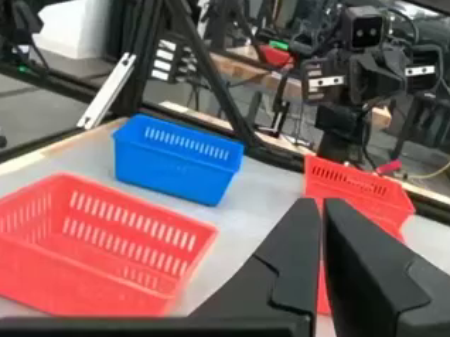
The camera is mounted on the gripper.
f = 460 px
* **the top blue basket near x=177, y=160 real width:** 14 centimetres
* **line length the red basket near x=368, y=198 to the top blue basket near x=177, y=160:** 24 centimetres
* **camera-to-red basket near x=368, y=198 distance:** 58 centimetres
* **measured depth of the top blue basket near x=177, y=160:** 52 centimetres
